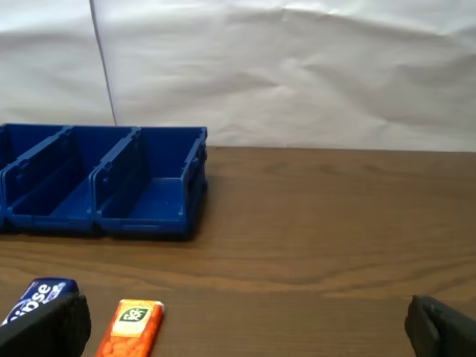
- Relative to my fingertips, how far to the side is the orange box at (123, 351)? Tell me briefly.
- Roughly 9.6cm to the left.
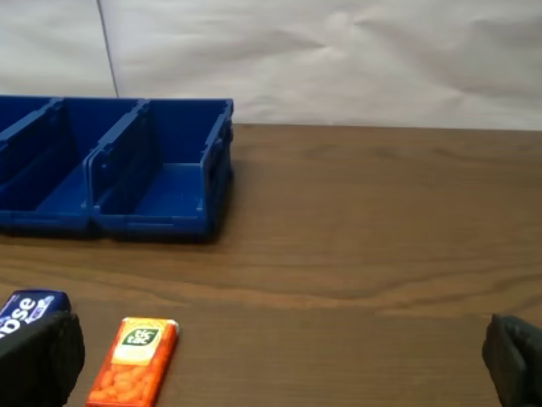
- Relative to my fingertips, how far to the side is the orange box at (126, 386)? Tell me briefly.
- Roughly 9.6cm to the left.
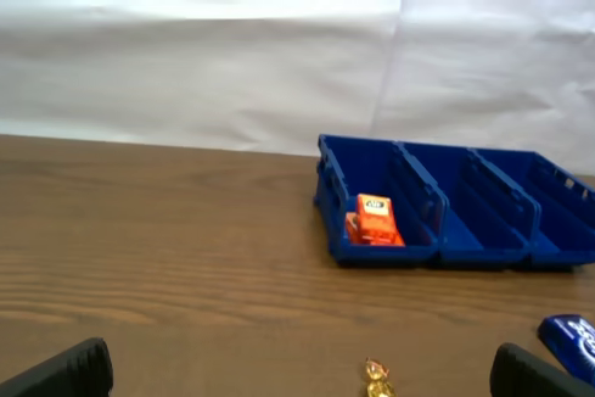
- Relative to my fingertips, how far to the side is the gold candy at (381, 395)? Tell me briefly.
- Roughly 5.2cm to the right.
